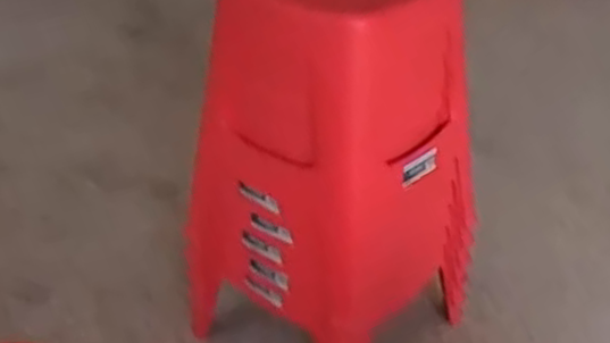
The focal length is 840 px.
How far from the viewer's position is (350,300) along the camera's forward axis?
1314 millimetres

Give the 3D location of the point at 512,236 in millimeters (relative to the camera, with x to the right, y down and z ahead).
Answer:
(432, 136, 1723)

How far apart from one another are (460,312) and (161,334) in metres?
0.561

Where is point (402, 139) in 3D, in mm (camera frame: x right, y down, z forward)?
(140, -46, 1196)

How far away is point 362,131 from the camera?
3.822ft

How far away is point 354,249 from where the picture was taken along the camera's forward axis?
4.166 ft

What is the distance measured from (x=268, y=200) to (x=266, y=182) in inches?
1.09

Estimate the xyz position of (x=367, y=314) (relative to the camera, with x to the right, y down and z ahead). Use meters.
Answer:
(0.098, 0.224, 1.315)

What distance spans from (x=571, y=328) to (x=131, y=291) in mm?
830

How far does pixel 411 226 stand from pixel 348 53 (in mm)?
307

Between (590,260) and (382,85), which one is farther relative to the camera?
(590,260)

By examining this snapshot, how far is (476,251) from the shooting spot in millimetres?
1666

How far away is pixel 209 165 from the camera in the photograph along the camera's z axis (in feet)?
4.293

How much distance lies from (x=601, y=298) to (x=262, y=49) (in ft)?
2.851

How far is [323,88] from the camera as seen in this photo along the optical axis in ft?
3.739

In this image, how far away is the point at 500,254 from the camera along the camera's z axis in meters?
1.677

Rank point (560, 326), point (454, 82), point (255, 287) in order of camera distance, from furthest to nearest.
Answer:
point (560, 326)
point (255, 287)
point (454, 82)

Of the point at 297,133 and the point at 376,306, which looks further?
the point at 376,306

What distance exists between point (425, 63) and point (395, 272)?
0.335 metres

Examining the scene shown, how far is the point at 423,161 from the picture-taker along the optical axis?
4.019 ft

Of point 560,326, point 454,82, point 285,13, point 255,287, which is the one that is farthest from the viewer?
point 560,326

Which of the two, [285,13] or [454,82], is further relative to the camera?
[454,82]

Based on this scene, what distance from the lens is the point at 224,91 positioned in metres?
1.218
